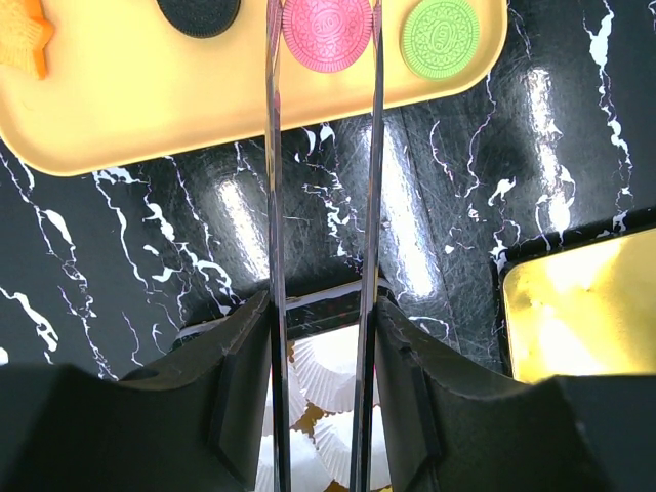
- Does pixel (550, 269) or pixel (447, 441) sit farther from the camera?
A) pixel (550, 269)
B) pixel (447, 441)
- A)
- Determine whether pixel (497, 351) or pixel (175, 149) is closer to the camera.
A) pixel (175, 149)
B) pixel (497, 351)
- A)
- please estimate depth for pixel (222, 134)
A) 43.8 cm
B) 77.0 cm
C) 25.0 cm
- C)
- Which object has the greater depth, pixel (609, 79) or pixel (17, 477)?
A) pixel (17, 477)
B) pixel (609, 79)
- B)
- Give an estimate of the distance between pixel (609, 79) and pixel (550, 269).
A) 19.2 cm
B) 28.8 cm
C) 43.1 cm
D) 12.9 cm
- D)
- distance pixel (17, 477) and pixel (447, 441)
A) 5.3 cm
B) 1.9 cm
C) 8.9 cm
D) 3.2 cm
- A)
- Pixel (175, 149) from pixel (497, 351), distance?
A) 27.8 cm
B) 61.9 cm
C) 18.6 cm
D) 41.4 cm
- A)
